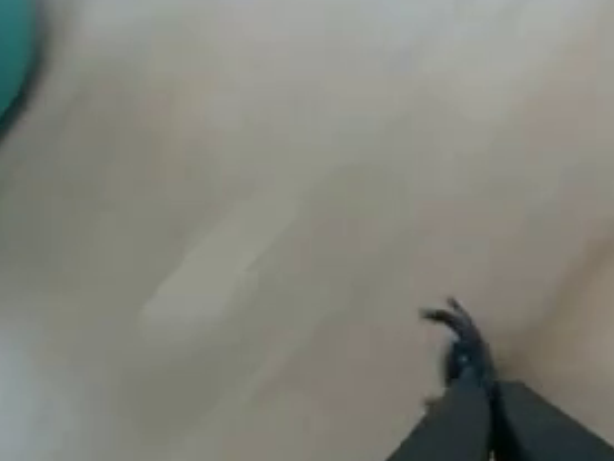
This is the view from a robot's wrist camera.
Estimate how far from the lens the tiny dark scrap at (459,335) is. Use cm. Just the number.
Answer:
13.3
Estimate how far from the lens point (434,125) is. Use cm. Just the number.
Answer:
13.8
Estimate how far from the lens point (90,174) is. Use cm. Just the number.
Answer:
17.0
